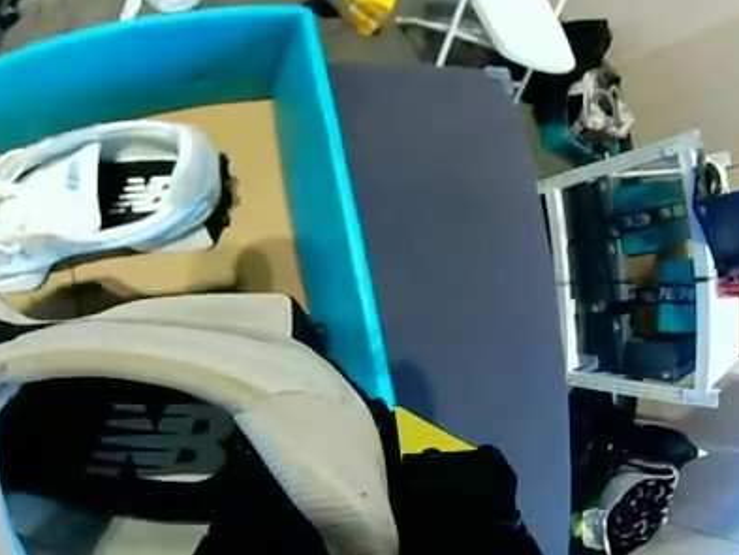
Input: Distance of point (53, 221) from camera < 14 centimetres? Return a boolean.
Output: false
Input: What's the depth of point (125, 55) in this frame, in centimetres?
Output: about 20.5 centimetres
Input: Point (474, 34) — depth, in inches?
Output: about 41.3 inches
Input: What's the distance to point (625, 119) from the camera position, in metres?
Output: about 1.319 metres
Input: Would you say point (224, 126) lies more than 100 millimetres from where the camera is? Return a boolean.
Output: true
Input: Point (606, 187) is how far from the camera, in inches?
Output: about 45.9 inches
